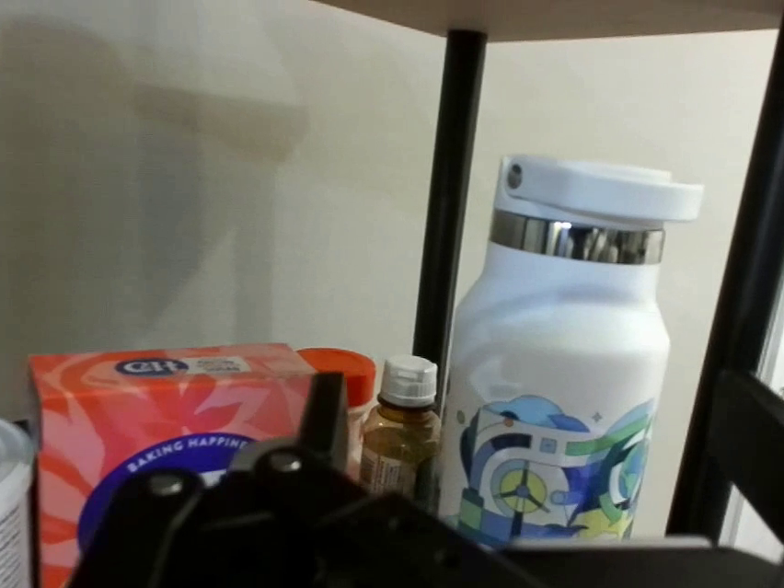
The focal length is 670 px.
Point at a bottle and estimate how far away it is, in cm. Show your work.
Position in the image: (560, 339)
Endpoints: (452, 333), (663, 377)
Size in the image = sqrt((663 - 452)^2 + (377 - 333)^2) = 216 px
Real size ≈ 7.3 cm
Distance from the camera = focal length * real size / size in the image = 670 * 7.3 / 216 = 22.6 cm
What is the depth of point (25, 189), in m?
0.451
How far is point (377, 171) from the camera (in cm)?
64.3
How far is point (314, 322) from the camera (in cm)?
63.5
